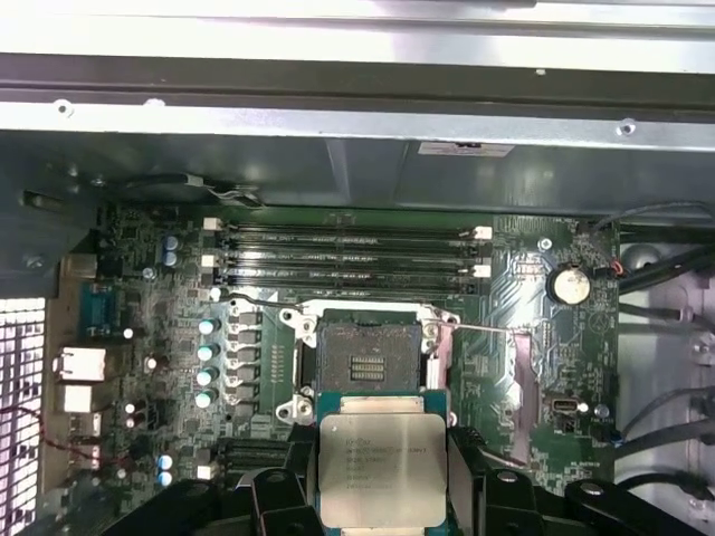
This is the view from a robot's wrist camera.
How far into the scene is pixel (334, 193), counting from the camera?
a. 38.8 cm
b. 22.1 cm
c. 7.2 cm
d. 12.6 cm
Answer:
b. 22.1 cm
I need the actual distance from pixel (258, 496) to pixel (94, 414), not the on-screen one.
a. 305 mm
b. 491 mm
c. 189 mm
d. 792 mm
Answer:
c. 189 mm
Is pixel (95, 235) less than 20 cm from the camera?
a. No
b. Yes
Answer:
a. No
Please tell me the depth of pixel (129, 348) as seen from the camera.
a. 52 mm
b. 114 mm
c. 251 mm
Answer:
c. 251 mm
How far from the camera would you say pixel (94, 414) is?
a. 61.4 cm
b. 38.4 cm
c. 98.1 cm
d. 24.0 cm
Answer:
d. 24.0 cm
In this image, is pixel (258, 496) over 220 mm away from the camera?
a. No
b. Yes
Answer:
a. No
